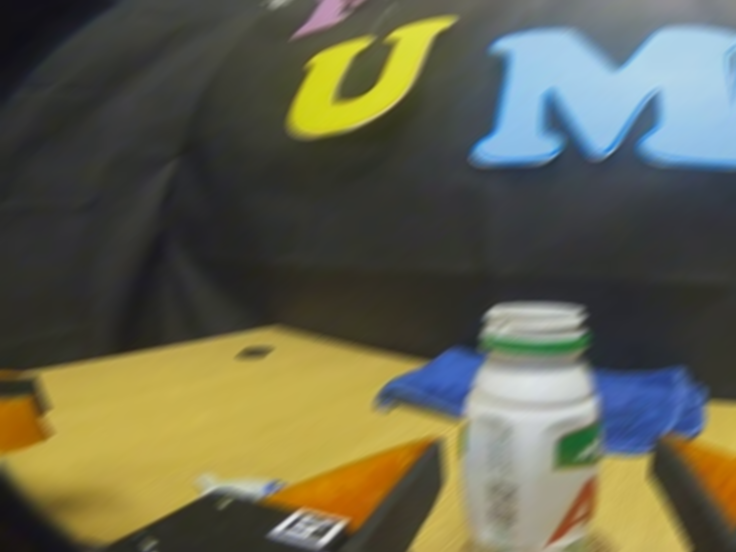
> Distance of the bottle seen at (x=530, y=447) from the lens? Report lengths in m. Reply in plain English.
The range from the camera to the bottle seen at (x=530, y=447) is 0.135 m.
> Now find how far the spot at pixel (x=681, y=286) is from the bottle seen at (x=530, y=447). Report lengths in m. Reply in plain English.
The distance separating the bottle seen at (x=530, y=447) and the spot at pixel (x=681, y=286) is roughly 0.369 m.
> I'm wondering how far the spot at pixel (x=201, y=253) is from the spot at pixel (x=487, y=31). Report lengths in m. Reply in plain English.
A straight line from the spot at pixel (x=487, y=31) to the spot at pixel (x=201, y=253) would be 0.688 m long.
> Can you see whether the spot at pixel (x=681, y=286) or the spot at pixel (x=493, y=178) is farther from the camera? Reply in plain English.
Ranking the spot at pixel (x=681, y=286) and the spot at pixel (x=493, y=178) by depth, the farther comes out as the spot at pixel (x=493, y=178).
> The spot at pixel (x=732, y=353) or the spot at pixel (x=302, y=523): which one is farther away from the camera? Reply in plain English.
Measured from the camera, the farther of the spot at pixel (x=732, y=353) and the spot at pixel (x=302, y=523) is the spot at pixel (x=732, y=353).
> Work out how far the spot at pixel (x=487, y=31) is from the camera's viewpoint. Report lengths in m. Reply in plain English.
The camera's distance to the spot at pixel (x=487, y=31) comes out to 0.512 m.
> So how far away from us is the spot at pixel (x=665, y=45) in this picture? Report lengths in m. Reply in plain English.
The z-distance from the camera to the spot at pixel (x=665, y=45) is 0.359 m.
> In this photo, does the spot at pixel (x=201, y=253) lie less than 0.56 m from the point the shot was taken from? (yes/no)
No
